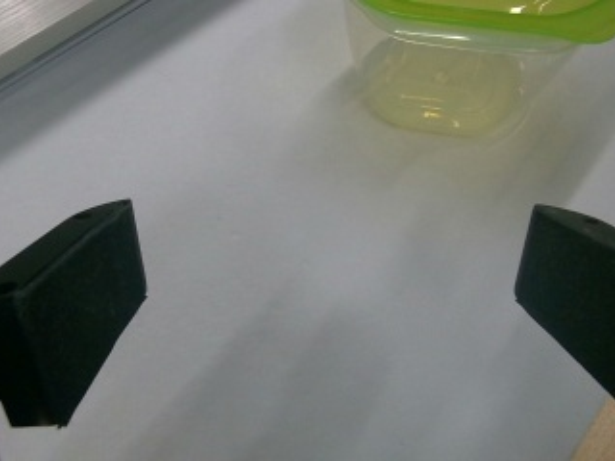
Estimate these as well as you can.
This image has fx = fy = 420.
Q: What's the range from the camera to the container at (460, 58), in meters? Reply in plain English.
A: The estimated depth of the container at (460, 58) from the camera is 0.196 meters.
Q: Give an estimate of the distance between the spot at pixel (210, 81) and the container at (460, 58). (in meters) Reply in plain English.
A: Measured in 3D, the distance from the spot at pixel (210, 81) to the container at (460, 58) is 0.118 meters.
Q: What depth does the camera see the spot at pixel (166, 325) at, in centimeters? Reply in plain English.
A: From where the picture was taken, the spot at pixel (166, 325) is about 13.8 centimeters away.
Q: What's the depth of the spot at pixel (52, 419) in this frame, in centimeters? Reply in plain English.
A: Measured from the camera, the spot at pixel (52, 419) is 6.8 centimeters away.
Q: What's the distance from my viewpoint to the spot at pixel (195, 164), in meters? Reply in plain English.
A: The estimated depth of the spot at pixel (195, 164) from the camera is 0.171 meters.
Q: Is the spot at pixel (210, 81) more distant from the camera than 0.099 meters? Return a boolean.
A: True
